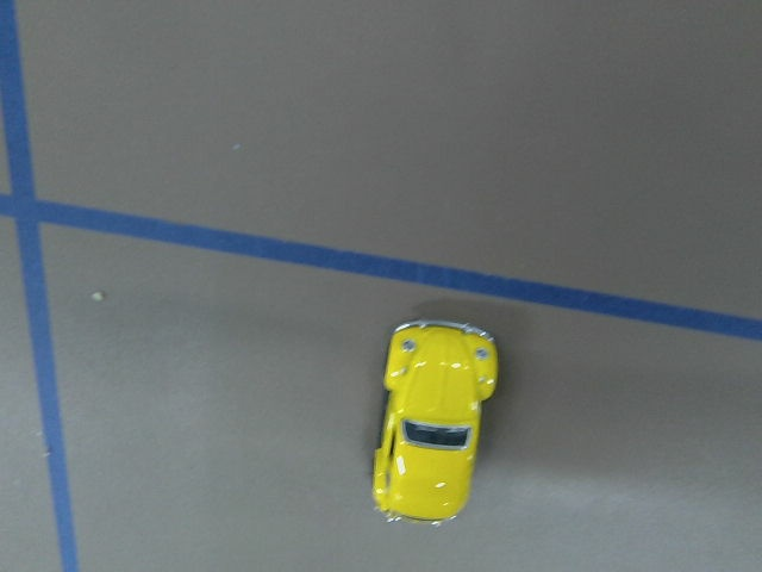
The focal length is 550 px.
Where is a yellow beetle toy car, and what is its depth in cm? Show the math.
Location: (441, 375)
Edge pixels: (423, 520), (447, 321)
Span in the image = √((447 − 423)² + (520 − 321)²) = 200 px
Actual span ≈ 9.0 cm
Depth = focal length × actual span / span in the image = 550 × 9.0 / 200 = 24.8 cm
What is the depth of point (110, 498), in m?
0.302
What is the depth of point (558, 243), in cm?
23.4
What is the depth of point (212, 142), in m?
0.220
